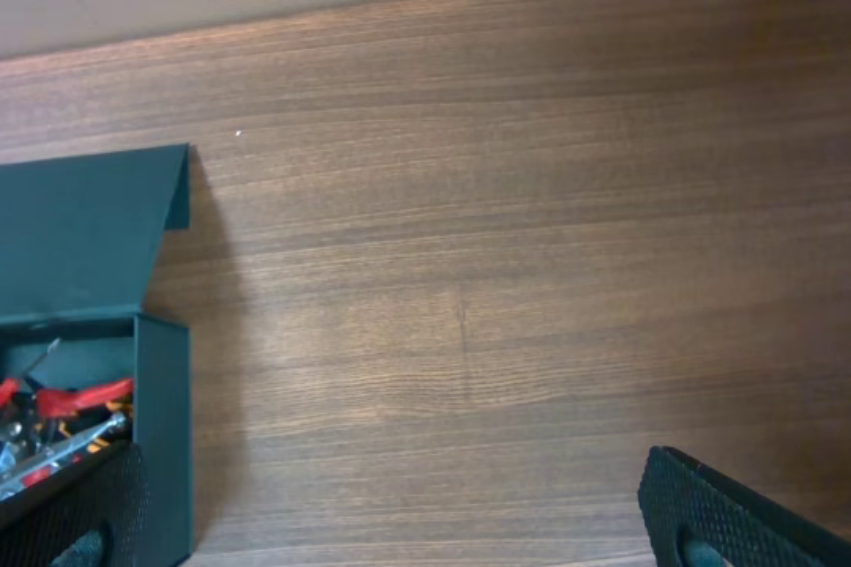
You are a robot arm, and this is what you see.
[request] Along the gripper's pointing direction, would the lid lie beyond a 42cm advance? Write 1 for yes and 0 for no.
[reply] 0
[request] How far to the left or right of where the gripper is pointing is the lid? A rough figure will do.
[reply] 27cm to the left
